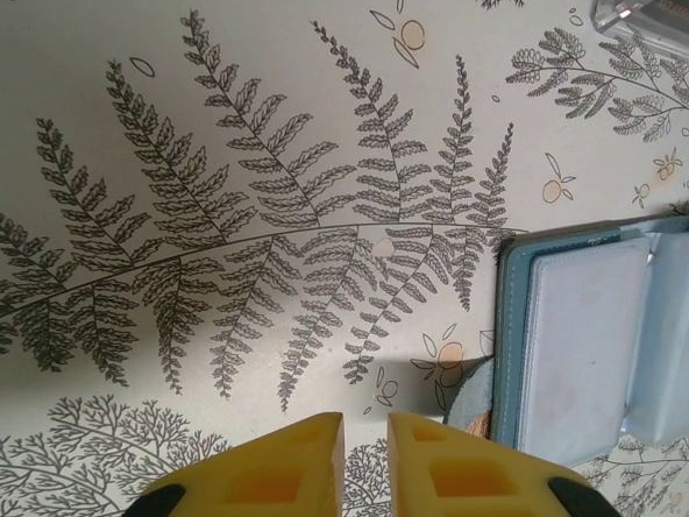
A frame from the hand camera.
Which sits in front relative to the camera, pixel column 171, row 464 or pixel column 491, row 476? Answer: pixel column 491, row 476
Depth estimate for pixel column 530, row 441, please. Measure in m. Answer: 0.170 metres
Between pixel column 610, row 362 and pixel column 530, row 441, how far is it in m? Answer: 0.046 metres
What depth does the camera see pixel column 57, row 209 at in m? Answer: 0.097 metres
